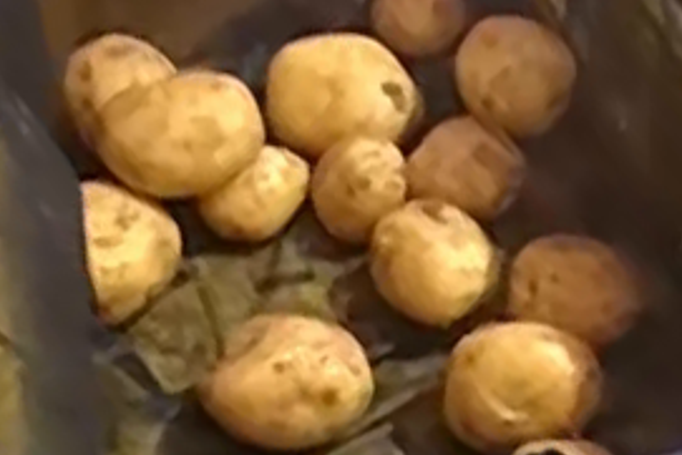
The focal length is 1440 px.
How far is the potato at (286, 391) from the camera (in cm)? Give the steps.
Opposite edges: (197, 389), (375, 389)
Physical size ~ 9.7 cm
Size in pixels = 375 - 197 = 178 px
Distance = focal length * physical size / size in pixels = 1440 * 9.7 / 178 = 78.5 cm
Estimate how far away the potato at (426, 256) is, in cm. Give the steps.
Opposite edges: (368, 266), (499, 266)
Physical size ~ 7.6 cm
Size in pixels = 499 - 368 = 131 px
Distance = focal length * physical size / size in pixels = 1440 * 7.6 / 131 = 83.5 cm
